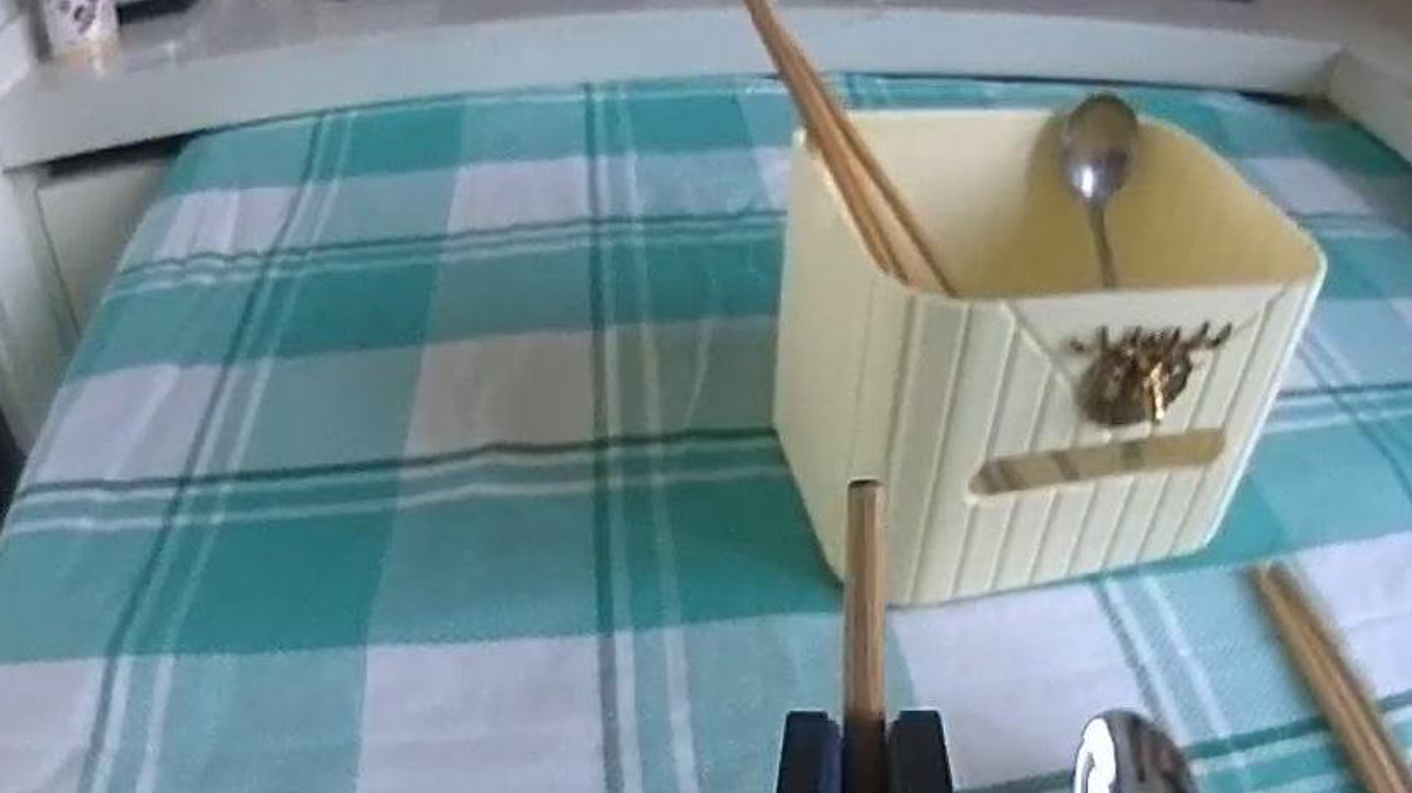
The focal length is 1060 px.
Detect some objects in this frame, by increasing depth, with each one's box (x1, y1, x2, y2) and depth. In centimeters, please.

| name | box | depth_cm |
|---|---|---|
| cream plastic box | [775, 110, 1325, 606] | 31.1 |
| metal spoon | [1059, 93, 1139, 288] | 38.3 |

